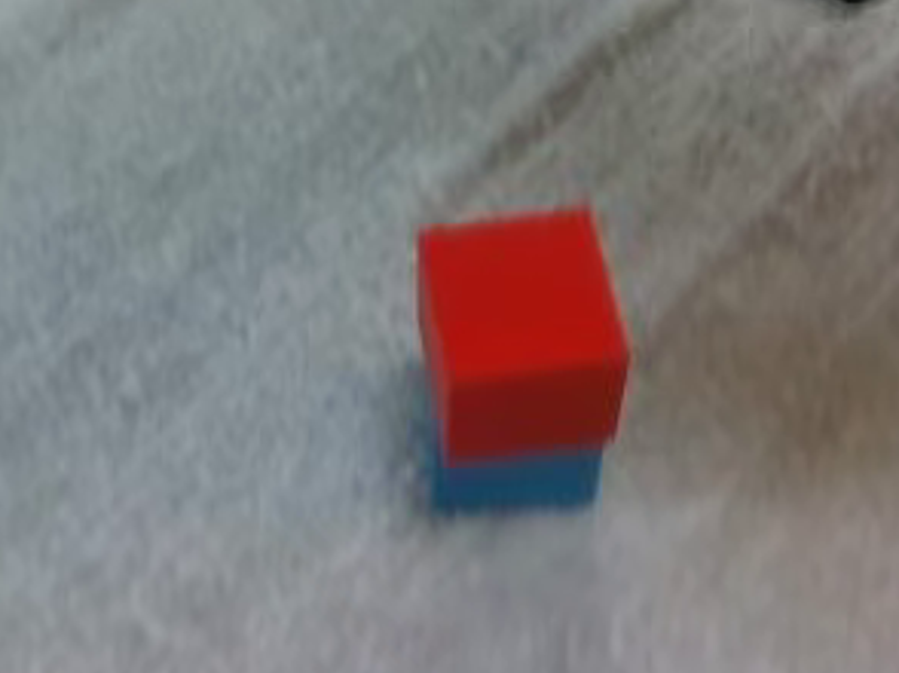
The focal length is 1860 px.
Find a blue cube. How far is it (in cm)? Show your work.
Pixel: (512, 478)
Endpoints: (433, 470), (597, 491)
Apparent size = sqrt((597 - 433)^2 + (491 - 470)^2) = 165 px
Physical size ≈ 3.8 cm
Distance = focal length * physical size / apparent size = 1860 * 3.8 / 165 = 42.8 cm
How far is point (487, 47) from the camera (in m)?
0.506
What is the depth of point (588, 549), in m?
0.418
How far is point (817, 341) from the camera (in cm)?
44.2
